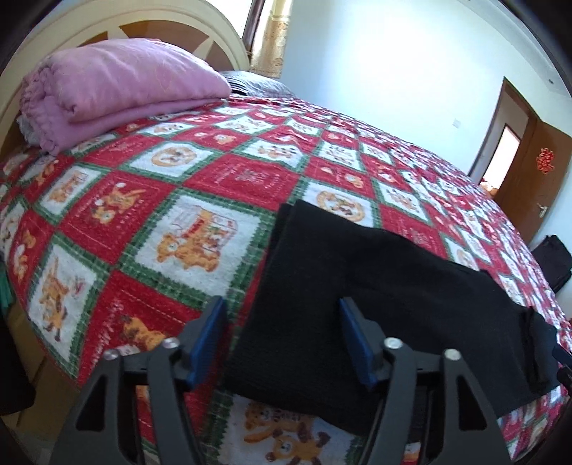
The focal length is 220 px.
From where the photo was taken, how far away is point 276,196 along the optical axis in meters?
0.201

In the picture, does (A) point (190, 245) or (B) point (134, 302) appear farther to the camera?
(A) point (190, 245)

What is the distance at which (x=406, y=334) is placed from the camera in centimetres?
11.3

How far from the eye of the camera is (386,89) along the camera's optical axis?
1.616 metres

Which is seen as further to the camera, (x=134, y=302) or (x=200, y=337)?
(x=134, y=302)

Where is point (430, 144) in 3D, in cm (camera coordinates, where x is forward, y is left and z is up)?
(178.6, -165.6, 108.6)

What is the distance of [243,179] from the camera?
0.693 feet

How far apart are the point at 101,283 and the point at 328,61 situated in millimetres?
2464

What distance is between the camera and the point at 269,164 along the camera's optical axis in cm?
24.7

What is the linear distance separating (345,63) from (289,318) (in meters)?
2.446

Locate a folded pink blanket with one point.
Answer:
(118,86)

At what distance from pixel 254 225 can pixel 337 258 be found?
70 mm

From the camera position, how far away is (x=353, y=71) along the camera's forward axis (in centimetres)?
159.3

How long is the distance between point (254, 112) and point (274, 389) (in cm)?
57.9

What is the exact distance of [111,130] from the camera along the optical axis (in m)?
0.262

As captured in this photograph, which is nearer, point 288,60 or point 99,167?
point 99,167

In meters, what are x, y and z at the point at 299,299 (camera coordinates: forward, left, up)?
(0.113, -0.011, -0.029)

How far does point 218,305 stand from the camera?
4.06 inches
